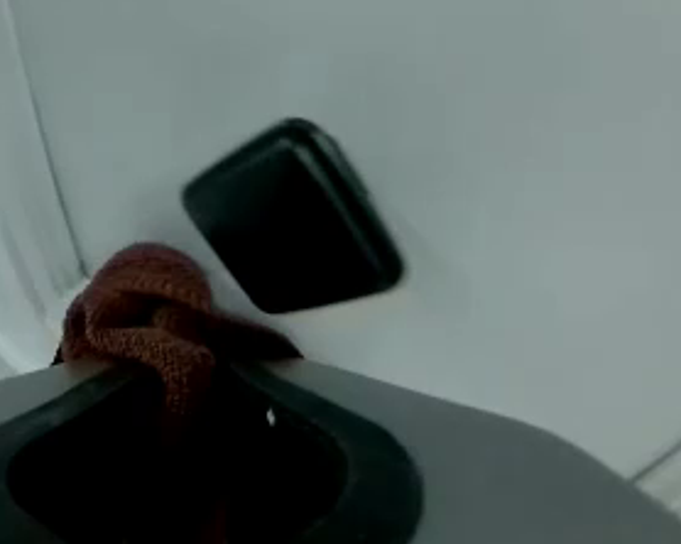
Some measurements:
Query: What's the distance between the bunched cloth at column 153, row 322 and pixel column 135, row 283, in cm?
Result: 1.2cm
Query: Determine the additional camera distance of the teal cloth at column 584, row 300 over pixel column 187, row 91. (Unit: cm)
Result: Not in frame
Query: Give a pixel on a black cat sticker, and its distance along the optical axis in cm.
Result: No black cat sticker in this image
